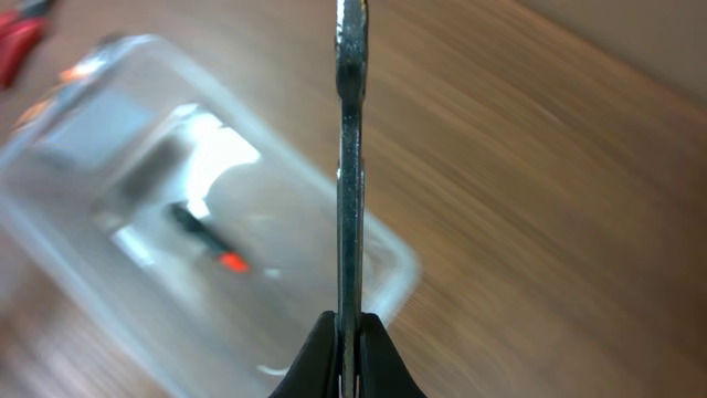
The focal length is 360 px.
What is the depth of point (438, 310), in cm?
34.5
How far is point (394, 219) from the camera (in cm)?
36.5
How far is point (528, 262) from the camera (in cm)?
35.2
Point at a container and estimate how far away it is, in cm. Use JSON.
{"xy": [144, 142], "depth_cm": 39.3}
